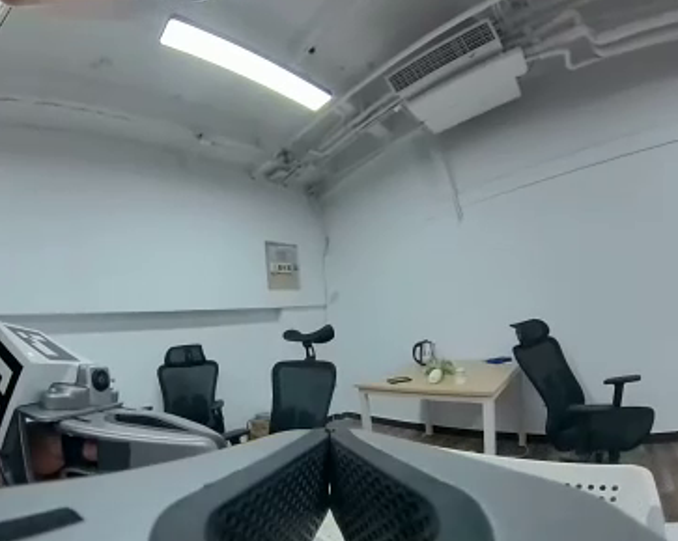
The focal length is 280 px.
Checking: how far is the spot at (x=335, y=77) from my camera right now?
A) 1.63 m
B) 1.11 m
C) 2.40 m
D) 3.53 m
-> C
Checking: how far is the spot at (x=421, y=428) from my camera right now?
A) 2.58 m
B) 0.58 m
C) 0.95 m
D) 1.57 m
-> A
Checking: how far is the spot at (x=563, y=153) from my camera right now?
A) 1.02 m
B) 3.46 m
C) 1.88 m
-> C
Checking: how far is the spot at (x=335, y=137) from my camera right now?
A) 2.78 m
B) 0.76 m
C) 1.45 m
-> A
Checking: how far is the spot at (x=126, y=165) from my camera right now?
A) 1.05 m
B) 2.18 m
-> B
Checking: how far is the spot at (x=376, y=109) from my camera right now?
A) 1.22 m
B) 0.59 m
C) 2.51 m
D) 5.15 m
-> C
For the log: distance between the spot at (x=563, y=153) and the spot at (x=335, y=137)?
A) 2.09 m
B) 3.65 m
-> A
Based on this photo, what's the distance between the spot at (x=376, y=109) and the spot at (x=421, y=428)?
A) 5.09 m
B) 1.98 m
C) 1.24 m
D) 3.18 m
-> D
